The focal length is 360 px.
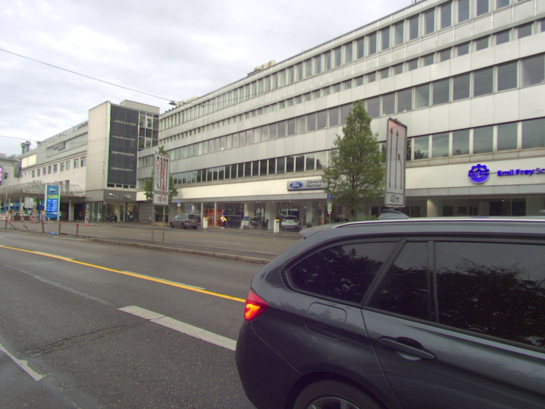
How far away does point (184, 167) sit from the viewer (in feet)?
161

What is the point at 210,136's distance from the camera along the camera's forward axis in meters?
44.6

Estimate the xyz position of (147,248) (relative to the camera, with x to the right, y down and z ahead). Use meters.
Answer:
(-4.80, 1.64, 13.76)

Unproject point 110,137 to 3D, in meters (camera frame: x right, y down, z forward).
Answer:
(-26.31, -10.64, 57.62)

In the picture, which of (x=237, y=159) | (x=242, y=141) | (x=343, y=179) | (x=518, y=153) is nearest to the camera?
(x=518, y=153)

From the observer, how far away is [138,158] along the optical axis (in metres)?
60.5

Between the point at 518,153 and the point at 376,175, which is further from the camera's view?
the point at 376,175

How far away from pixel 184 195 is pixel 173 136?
49.3 feet

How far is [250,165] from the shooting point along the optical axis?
43.1 metres

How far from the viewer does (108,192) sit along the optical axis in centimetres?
5711

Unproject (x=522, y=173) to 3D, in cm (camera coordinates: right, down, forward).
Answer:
(1393, -168, 2139)

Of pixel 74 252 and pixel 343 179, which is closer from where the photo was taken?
pixel 74 252

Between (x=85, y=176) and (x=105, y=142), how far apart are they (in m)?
10.5

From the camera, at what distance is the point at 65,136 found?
71.8 meters

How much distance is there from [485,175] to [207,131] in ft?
126

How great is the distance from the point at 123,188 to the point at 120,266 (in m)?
54.0

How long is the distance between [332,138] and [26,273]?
2628 cm

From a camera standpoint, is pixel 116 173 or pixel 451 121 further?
pixel 116 173

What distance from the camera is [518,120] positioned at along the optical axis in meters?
21.8

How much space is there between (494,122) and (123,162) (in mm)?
52632

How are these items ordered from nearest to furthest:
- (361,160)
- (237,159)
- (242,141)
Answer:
(361,160) < (237,159) < (242,141)

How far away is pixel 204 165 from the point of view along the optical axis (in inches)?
1788

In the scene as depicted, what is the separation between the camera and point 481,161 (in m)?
22.9
